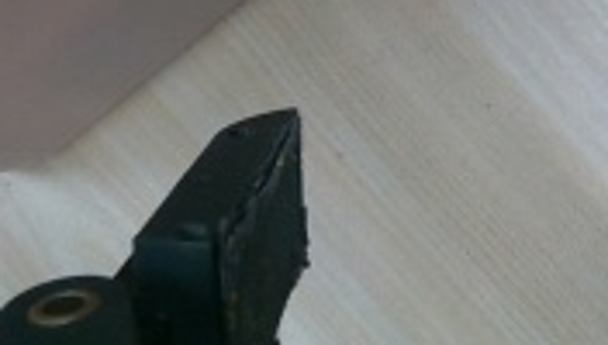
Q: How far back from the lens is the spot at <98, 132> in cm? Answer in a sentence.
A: The camera sees the spot at <98, 132> at a depth of 22.8cm.
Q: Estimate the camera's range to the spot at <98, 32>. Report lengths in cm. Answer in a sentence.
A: From where the picture was taken, the spot at <98, 32> is about 17.0cm away.
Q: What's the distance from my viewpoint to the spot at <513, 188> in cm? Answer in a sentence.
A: The z-distance from the camera to the spot at <513, 188> is 21.2cm.
